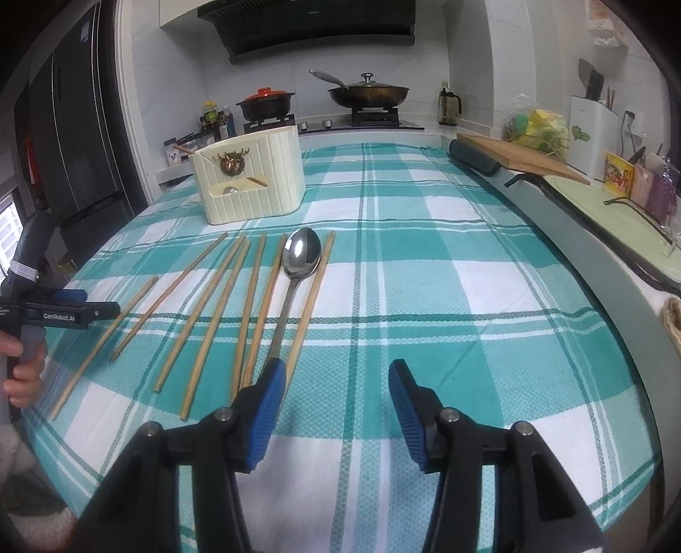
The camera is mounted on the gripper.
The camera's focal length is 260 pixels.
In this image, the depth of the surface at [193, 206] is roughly 0.47 m.
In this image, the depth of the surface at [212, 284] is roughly 0.25 m.
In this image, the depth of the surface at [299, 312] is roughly 0.21 m.
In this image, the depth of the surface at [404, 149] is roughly 0.65 m.
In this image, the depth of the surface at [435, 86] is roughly 0.90 m.
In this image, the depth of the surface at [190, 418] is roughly 0.14 m.
